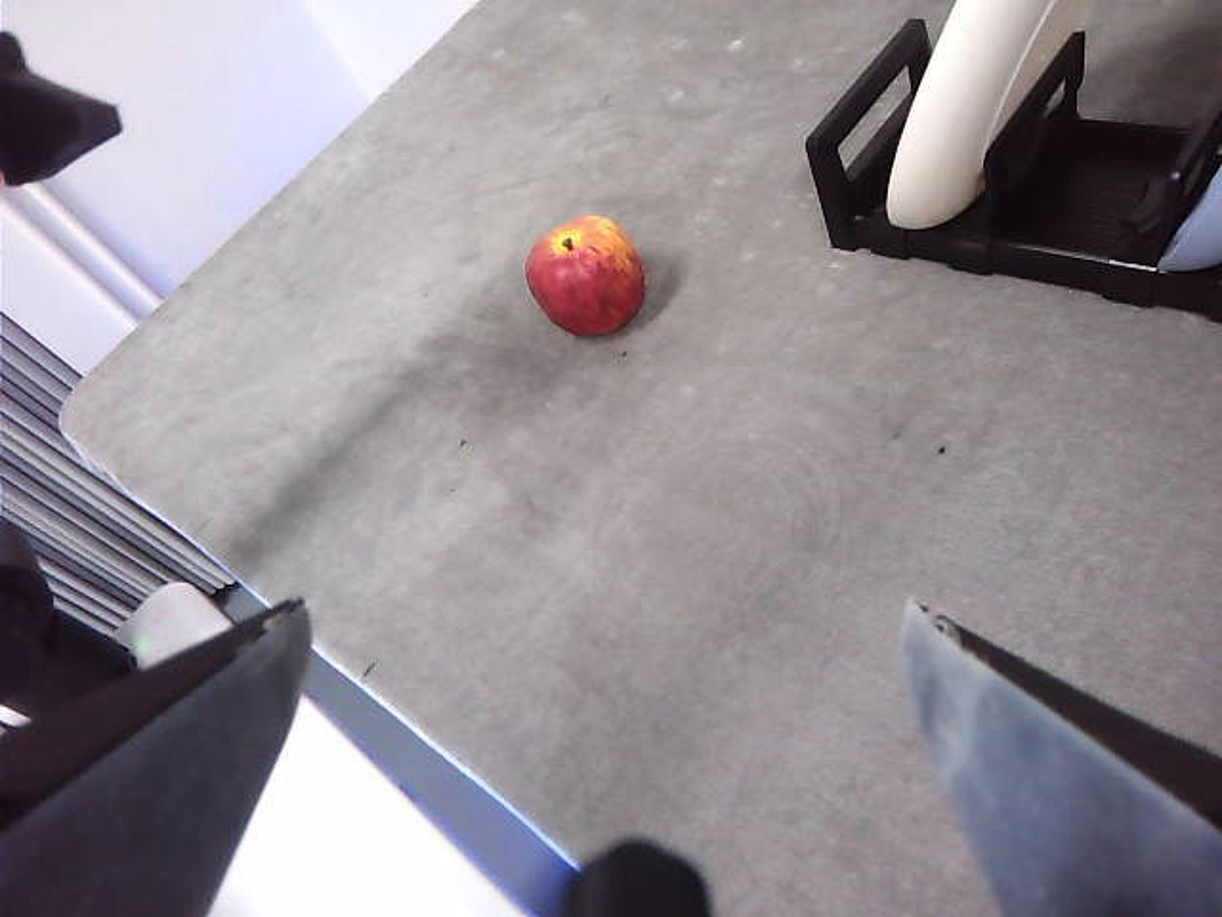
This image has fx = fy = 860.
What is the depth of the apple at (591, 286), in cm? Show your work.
Physical size ≈ 7.2 cm
Endpoints: (561, 226), (612, 329)
Size in pixels = sqrt((612 - 561)^2 + (329 - 226)^2) = 115 px
Depth = focal length * physical size / size in pixels = 860 * 7.2 / 115 = 53.8 cm
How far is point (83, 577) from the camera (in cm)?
150.4
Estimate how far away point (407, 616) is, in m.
0.497
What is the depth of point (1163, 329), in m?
0.419
